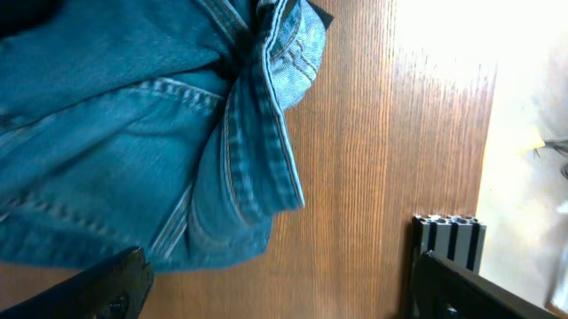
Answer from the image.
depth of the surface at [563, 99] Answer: Around 26.5 cm.
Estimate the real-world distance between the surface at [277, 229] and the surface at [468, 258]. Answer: Around 18.9 cm.
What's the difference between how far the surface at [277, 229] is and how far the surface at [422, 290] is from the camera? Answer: Around 20.8 cm.
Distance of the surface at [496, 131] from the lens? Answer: Around 27.2 cm.
